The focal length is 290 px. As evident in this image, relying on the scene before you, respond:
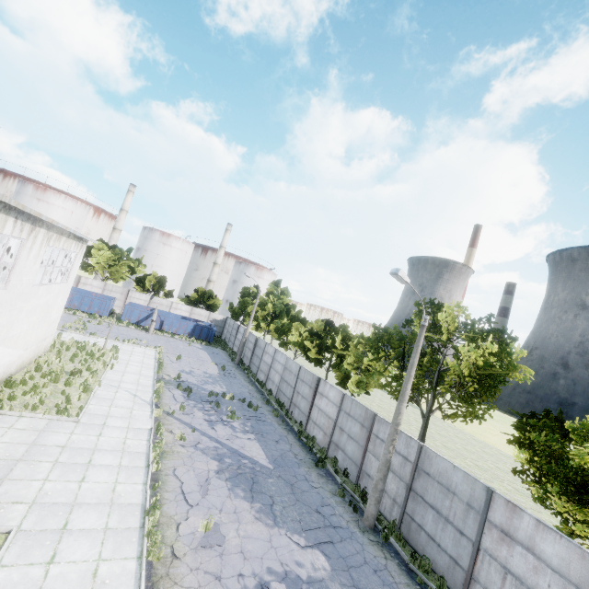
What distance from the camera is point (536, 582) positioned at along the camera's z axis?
27.1 feet

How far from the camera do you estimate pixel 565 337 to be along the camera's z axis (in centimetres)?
6888

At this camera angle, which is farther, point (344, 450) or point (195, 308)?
point (195, 308)

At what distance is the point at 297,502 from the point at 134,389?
12.0m

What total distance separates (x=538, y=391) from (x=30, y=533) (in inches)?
3437

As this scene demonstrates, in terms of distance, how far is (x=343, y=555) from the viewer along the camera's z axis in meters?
10.1

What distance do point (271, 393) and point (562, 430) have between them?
746 inches

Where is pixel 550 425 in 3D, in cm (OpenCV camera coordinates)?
(1142, 584, 1312)

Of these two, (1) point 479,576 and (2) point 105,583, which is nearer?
(2) point 105,583

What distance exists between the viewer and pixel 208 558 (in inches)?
330

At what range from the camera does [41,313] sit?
53.0 feet

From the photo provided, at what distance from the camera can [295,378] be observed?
2312 centimetres

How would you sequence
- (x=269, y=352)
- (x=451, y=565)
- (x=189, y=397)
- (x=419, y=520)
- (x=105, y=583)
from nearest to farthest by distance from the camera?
(x=105, y=583) → (x=451, y=565) → (x=419, y=520) → (x=189, y=397) → (x=269, y=352)

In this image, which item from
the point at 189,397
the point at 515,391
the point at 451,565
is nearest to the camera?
the point at 451,565

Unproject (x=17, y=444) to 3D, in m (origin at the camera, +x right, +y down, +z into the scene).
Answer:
(-9.86, 5.33, 10.50)

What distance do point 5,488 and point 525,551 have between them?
15301 millimetres

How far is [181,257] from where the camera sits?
245 ft

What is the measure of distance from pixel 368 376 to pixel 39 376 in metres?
21.8

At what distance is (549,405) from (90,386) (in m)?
84.0

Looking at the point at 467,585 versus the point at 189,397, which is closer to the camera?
the point at 467,585

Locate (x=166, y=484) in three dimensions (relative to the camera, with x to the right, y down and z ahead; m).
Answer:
(-4.71, 6.97, 10.80)

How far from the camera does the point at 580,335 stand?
220 feet

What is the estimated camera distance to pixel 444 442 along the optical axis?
93.0 ft
